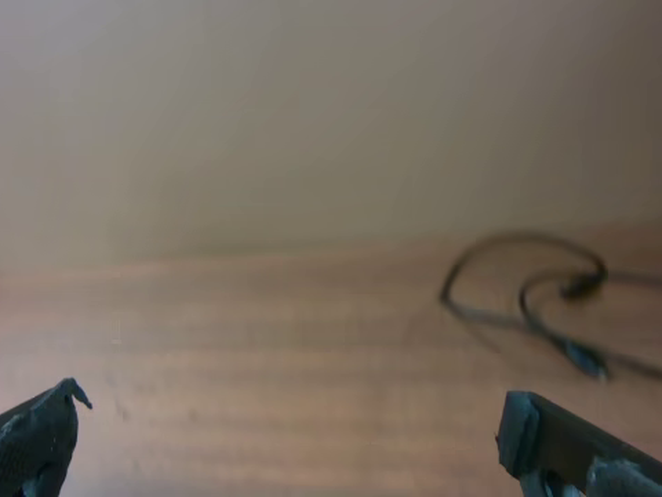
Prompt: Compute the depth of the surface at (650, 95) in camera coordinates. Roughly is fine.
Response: 53 centimeters

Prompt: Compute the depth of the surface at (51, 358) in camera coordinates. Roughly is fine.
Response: 47 centimeters

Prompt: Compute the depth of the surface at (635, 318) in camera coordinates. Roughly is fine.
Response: 41 centimeters

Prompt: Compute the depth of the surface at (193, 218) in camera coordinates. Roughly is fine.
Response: 65 centimeters

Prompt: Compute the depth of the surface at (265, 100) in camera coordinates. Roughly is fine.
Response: 57 centimeters

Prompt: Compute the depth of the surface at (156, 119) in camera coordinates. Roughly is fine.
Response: 59 centimeters

